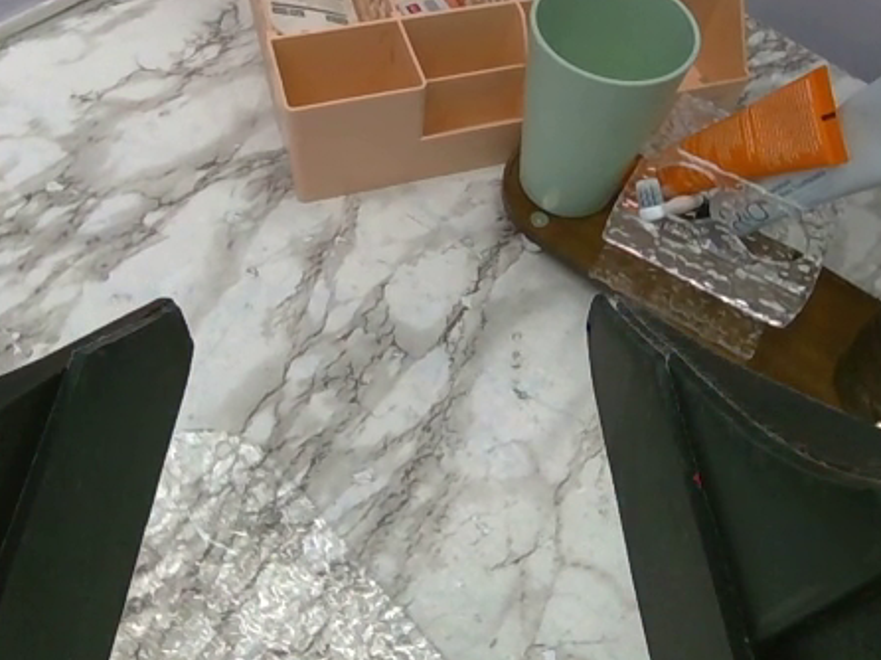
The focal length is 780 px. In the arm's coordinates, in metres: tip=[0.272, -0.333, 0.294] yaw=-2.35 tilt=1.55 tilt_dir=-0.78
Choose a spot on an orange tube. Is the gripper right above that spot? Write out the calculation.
Orange tube: pixel (783, 133)
Spot straight below the gripper: (377, 619)
Error right in the picture ≈ 0.189 m
Error up in the picture ≈ 0.181 m
Picture right, in the arm's axes = (cos(yaw), sin(yaw)) = (cos(-2.35), sin(-2.35)) = (-0.703, -0.711)
Picture up, in the arm's axes = (-sin(yaw), cos(yaw)) = (0.711, -0.703)
Move = error right · picture right + error up · picture up = 0.189 · (-0.703, -0.711) + 0.181 · (0.711, -0.703) = (-0.004, -0.262) m
Goal = tip + move = (0.272, -0.333) + (-0.004, -0.262) = (0.268, -0.595) m
Distance to move = √((-0.004)² + (-0.262)²) = 0.262 m
Lined up (within 0.02 m)? 0.262 ≥ 0.02, so no
